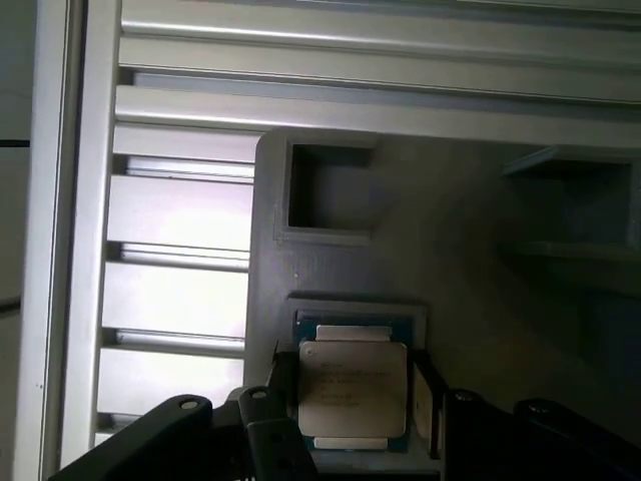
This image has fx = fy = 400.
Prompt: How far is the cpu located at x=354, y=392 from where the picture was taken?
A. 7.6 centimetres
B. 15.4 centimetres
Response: B. 15.4 centimetres

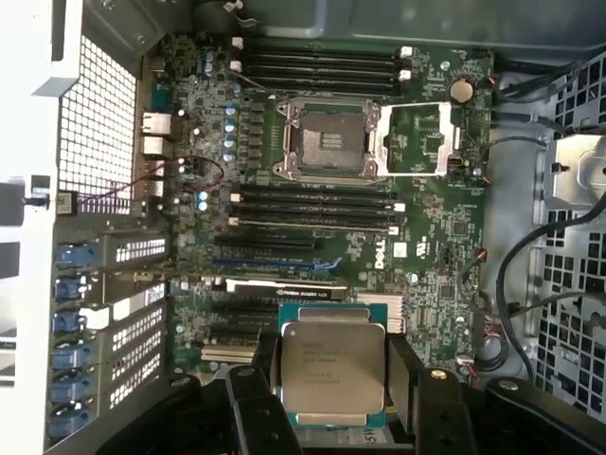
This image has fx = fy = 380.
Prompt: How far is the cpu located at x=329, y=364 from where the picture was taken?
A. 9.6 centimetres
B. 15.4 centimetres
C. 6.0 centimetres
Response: B. 15.4 centimetres

